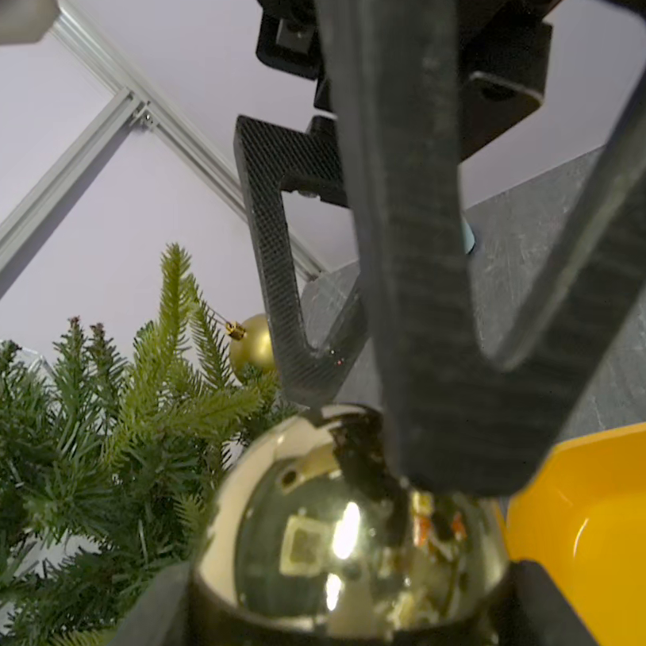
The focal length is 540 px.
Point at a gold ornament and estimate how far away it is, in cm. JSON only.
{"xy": [351, 571], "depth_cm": 7.6}
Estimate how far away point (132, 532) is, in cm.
28.3
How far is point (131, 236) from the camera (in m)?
0.766
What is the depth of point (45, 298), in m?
0.658
